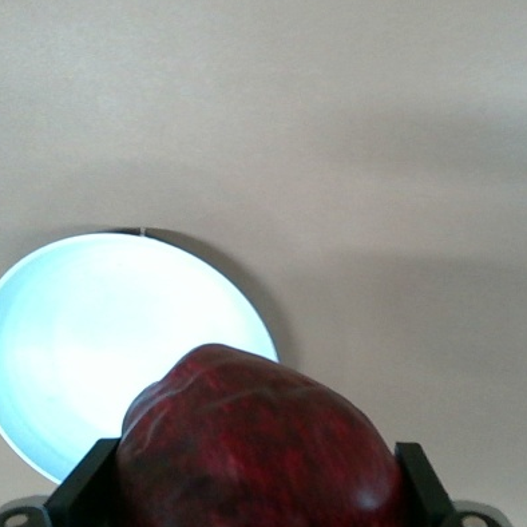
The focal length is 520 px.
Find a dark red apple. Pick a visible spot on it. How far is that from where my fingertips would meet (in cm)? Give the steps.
Where the fingertips would meet: at (259, 475), depth ≈ 16.4 cm
Dark red apple: at (258, 484), depth ≈ 10.8 cm
Ahead = object depth - fingertip depth = 10.8 - 16.4 = -5.6 cm
Right of the fingertips ≈ 0.3 cm
Down from the fingertips ≈ -1.9 cm
Distance = √(ahead² + right² + down²) = √((-5.6)² + 0.3² + (-1.9)²) = 5.9 cm
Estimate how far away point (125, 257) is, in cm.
32.6
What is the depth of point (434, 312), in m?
0.342
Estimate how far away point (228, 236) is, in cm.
32.8
